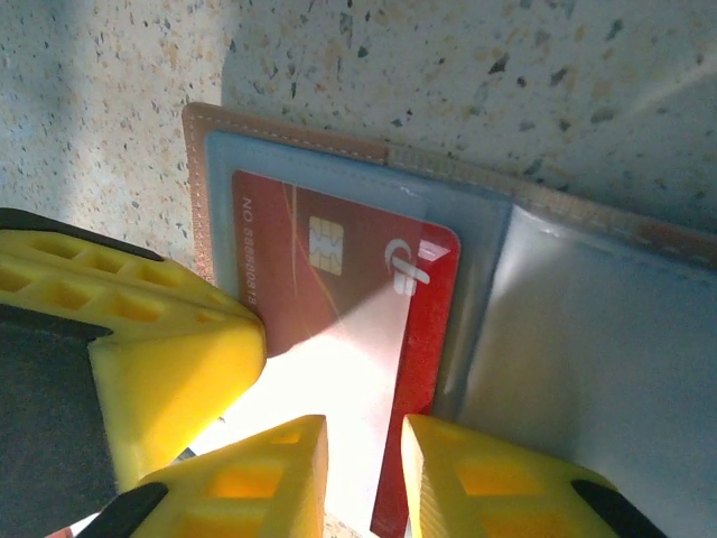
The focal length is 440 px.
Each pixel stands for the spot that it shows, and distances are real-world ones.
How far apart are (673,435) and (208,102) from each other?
118mm

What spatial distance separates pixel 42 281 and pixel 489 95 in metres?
0.089

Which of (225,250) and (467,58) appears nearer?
(467,58)

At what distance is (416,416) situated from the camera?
0.284ft

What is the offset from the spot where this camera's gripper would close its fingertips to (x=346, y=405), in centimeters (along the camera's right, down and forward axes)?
(-0.5, -0.3, 1.1)

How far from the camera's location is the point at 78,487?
82 mm

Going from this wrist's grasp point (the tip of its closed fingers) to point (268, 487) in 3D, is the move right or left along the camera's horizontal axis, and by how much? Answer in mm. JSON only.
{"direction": "left", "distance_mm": 16}

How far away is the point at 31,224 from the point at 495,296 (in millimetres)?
108

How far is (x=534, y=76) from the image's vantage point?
0.064 metres

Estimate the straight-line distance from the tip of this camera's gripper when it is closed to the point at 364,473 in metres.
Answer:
0.021

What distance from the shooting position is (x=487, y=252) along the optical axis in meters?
0.072

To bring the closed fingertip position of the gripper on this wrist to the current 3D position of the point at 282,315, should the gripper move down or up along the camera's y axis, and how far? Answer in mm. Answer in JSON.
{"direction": "up", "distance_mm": 24}

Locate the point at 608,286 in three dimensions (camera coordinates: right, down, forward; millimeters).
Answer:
(37, 2, 65)

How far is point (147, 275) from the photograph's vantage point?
107 millimetres

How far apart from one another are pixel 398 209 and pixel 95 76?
0.123 metres

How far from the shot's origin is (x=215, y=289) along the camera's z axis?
0.111 meters

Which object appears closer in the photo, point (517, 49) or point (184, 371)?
point (517, 49)

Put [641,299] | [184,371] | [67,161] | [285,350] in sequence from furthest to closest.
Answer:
[67,161]
[285,350]
[184,371]
[641,299]

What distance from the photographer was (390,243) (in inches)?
3.20

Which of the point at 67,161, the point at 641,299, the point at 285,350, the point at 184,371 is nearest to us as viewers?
the point at 641,299

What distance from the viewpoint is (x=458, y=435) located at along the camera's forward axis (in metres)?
0.078

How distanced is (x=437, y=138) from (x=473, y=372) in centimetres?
4.3

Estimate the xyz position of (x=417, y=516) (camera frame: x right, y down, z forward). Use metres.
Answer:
(0.010, 0.043, 0.078)

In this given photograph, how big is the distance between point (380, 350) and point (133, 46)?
0.110 meters

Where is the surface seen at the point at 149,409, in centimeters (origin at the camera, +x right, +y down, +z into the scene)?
(-4.0, 2.6, 8.3)

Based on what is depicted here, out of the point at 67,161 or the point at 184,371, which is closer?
the point at 184,371

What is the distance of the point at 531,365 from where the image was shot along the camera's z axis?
75mm
